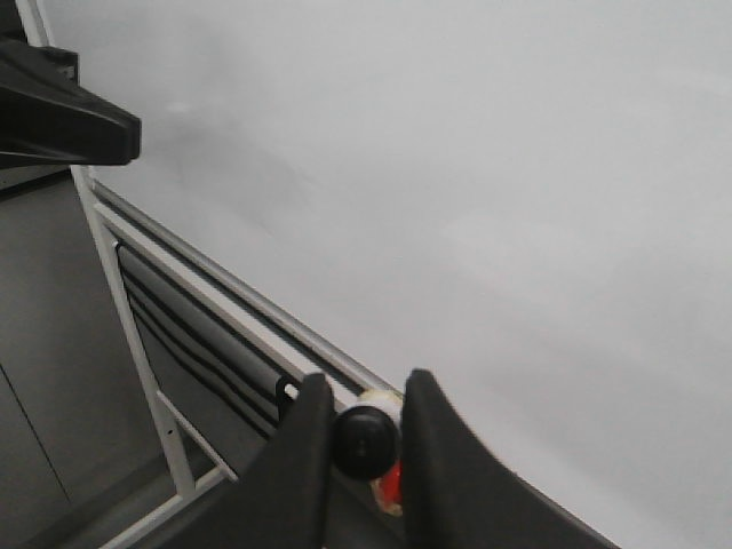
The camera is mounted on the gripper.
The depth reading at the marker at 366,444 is 102 mm.
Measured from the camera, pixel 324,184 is 378 mm away.
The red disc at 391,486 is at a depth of 115 mm.
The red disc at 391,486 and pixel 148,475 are 1320 mm apart.
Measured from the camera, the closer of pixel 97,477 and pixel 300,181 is pixel 300,181.
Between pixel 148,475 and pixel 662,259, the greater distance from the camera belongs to pixel 148,475.
